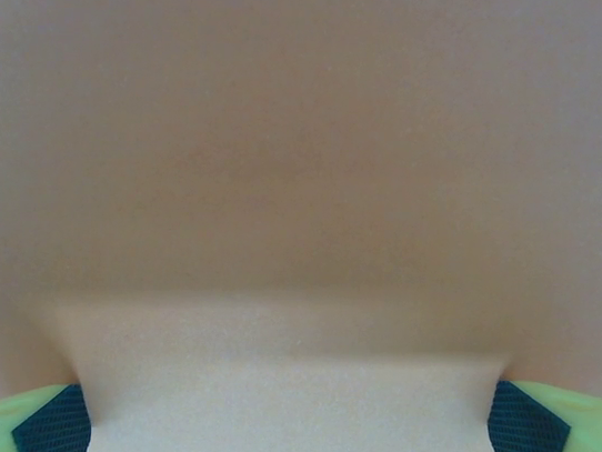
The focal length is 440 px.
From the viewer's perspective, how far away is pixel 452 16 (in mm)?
63

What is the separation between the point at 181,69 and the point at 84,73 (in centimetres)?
1.4

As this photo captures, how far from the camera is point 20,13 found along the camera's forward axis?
2.37 inches

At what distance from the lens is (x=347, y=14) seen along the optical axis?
0.204 ft

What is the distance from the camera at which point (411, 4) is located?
0.203 ft

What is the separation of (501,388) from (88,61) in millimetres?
95

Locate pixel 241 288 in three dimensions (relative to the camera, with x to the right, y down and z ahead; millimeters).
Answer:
(-11, 11, 79)

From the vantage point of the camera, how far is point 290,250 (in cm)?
7.6

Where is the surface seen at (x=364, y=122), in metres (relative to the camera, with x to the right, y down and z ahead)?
(0.010, -0.016, 0.068)

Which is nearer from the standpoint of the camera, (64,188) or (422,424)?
(64,188)

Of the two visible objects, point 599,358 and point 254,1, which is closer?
point 254,1

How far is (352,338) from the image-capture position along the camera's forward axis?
84mm

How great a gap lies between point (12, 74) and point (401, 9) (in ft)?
0.188

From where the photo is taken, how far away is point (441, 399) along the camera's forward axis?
0.091m

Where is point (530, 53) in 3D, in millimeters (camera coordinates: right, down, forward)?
(33, -25, 65)

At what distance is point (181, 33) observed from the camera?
6.2cm

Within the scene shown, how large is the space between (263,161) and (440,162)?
0.028 m

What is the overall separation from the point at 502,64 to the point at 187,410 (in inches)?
3.38

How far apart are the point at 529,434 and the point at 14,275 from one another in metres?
0.098

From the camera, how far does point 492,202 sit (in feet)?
0.243
